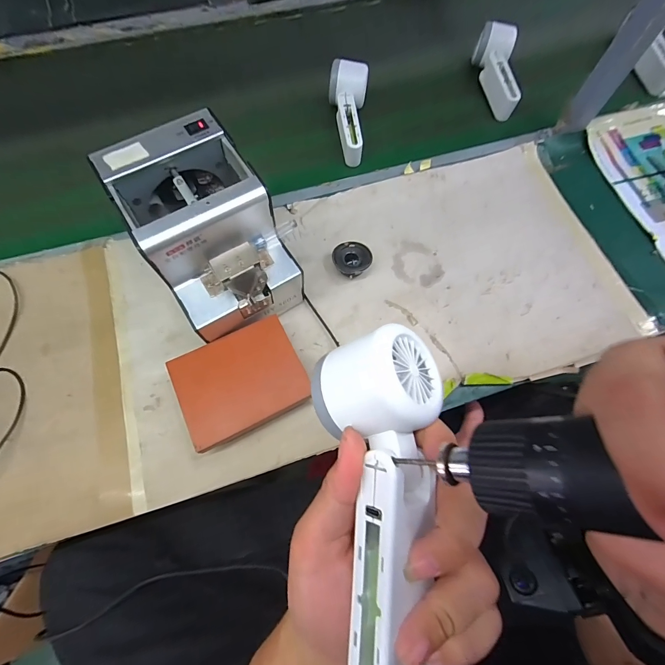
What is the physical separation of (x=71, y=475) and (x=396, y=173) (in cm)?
55.9

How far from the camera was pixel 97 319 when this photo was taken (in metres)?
0.424

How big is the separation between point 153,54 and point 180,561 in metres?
0.821

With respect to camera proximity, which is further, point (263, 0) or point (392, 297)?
point (263, 0)

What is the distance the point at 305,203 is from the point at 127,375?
317 mm

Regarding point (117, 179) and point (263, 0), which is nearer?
point (117, 179)

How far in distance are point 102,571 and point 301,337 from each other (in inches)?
13.19

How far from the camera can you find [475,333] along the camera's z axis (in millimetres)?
430

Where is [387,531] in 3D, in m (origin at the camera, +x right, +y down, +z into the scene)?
(0.025, 0.089, 0.154)

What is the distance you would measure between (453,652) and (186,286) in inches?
13.38

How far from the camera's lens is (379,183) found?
497 millimetres

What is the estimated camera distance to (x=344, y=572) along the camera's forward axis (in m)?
0.166

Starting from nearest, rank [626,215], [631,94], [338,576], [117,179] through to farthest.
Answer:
[338,576], [117,179], [626,215], [631,94]

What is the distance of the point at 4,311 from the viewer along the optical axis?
0.422m

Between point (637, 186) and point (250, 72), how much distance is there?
0.732 metres

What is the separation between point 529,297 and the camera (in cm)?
44.7

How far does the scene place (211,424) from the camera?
350 mm

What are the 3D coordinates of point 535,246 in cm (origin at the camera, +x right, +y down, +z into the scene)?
(28.1, -11.8, 47.5)

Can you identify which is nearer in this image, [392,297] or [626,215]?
[392,297]

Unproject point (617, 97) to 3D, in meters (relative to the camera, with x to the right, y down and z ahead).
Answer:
(0.530, -0.437, 0.640)

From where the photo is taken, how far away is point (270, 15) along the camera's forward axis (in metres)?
0.665

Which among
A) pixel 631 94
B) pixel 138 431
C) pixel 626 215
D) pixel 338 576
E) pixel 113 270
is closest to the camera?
pixel 338 576

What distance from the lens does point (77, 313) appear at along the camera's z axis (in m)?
0.426
